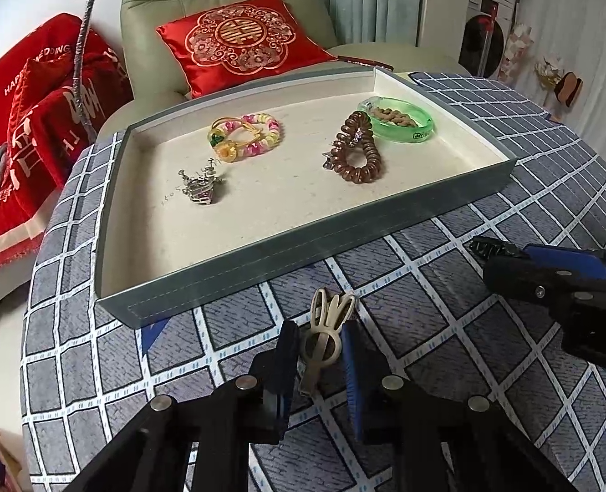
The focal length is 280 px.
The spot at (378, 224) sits 6.0 inches from the camera.
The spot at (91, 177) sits 9.6 inches from the camera.
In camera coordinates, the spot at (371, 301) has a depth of 5.5 inches.
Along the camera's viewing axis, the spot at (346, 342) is 4.0 inches out.
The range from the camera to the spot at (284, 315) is 5.5 inches.
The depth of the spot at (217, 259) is 4.7 inches.
